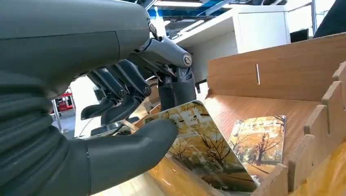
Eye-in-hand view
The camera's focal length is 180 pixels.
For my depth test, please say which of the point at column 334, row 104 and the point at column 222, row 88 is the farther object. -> I think the point at column 222, row 88.
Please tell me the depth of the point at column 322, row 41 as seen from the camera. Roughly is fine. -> Somewhere near 172 millimetres.
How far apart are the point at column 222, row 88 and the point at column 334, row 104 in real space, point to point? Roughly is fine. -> Best guess: 204 millimetres.
